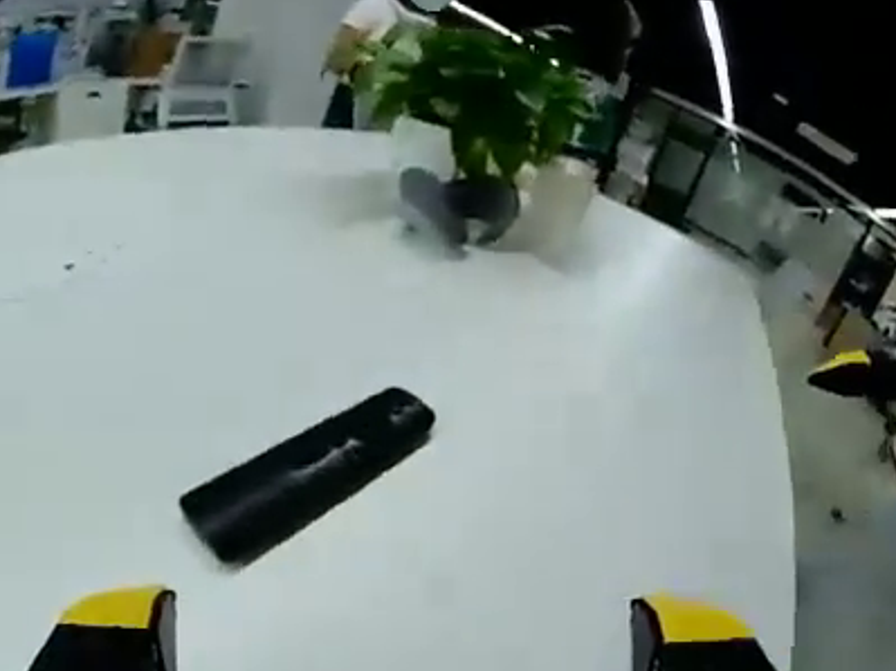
Q: Does nudging the potted green plant toward the right edge of the picture mean closing in on the black remote control sideways?
A: no
B: yes
A: A
Q: If a robot asked for the leftmost of the potted green plant and the black remote control picked the potted green plant, did it make a mistake?
A: yes
B: no
A: A
Q: First claim: the black remote control is closer to the camera than the potted green plant. Second claim: the potted green plant is closer to the camera than the black remote control. Which should be rejected, the first claim or the second claim?
A: the first claim
B: the second claim
A: B
Q: Using screen coordinates where y increases downward, is the dy needed to move a cursor from the potted green plant to the black remote control negative or positive?
A: positive
B: negative
A: A
